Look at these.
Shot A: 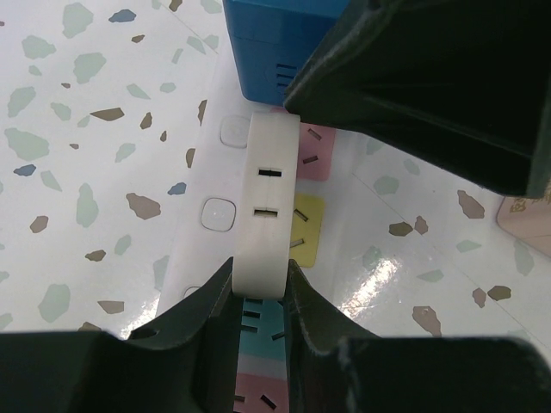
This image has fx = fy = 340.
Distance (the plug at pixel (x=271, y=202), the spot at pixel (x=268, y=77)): 2.8 inches
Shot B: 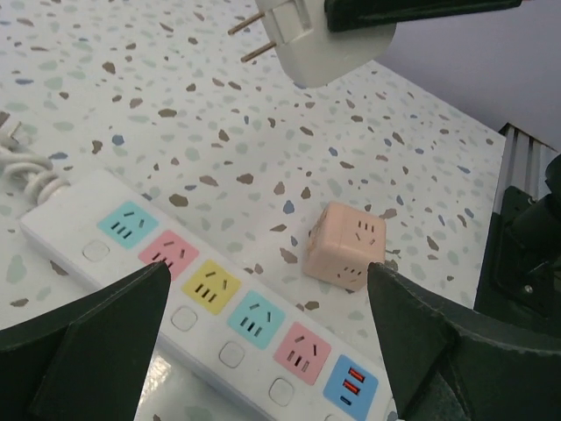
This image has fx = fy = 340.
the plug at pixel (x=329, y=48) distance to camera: 6.0 inches
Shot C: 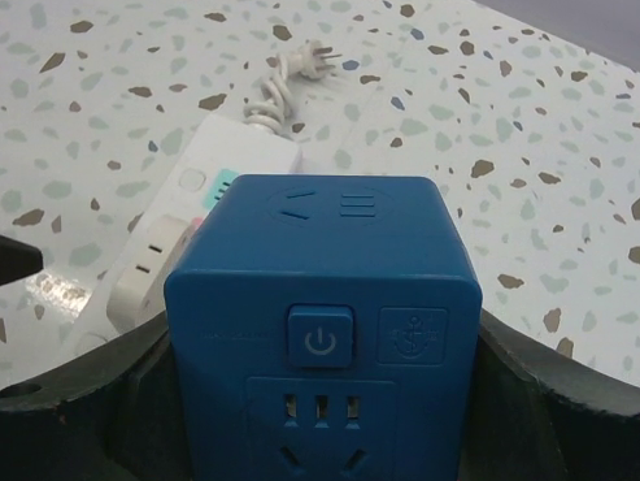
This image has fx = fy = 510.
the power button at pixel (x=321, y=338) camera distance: 3.7 inches
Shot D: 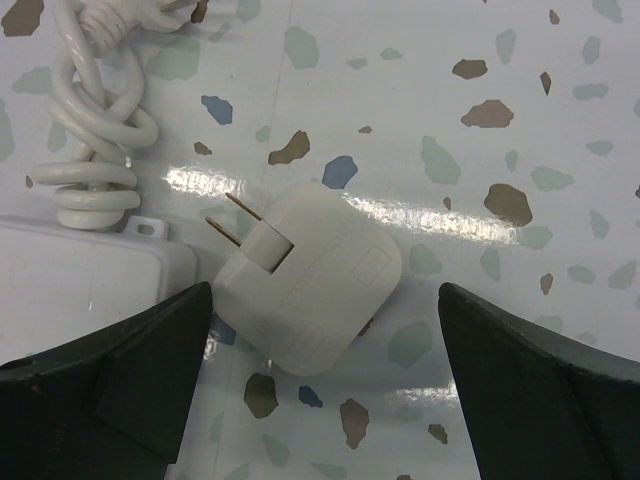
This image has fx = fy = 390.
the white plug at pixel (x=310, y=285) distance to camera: 5.8 inches
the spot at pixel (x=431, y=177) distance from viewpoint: 6.4 inches
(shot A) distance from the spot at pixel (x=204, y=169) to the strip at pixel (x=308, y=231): 2.4 inches
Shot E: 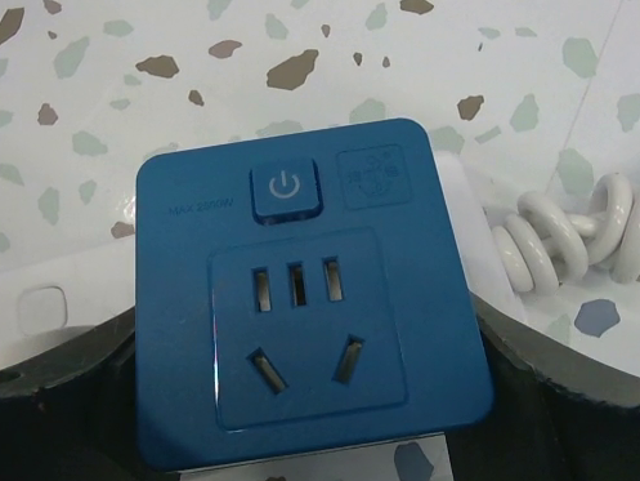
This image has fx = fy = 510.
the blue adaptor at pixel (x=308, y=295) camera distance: 3.6 inches
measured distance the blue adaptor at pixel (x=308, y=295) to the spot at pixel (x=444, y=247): 1.0 inches
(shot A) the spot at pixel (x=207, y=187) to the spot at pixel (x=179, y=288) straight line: 2.0 inches
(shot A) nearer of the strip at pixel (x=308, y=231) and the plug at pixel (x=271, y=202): the plug
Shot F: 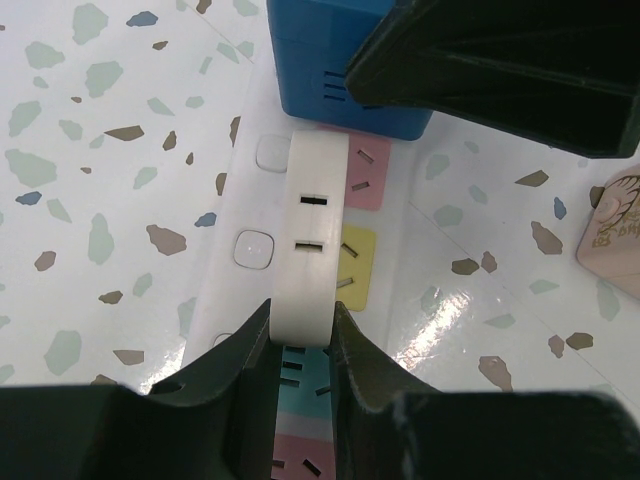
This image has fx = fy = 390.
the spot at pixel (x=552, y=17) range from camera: 3.1 inches
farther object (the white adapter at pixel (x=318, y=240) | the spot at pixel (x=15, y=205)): the spot at pixel (x=15, y=205)
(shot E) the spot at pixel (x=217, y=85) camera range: 7.9 inches
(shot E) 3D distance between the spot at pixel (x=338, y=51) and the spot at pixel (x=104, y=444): 6.5 inches
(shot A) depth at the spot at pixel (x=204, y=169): 6.7 inches
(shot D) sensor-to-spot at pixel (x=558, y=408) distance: 2.8 inches
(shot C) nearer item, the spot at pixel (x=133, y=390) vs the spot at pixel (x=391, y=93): the spot at pixel (x=133, y=390)
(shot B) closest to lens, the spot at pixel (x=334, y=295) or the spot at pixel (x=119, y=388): the spot at pixel (x=119, y=388)
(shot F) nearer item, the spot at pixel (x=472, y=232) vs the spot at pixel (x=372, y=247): the spot at pixel (x=372, y=247)
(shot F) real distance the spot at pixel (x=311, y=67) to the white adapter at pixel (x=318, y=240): 2.5 inches
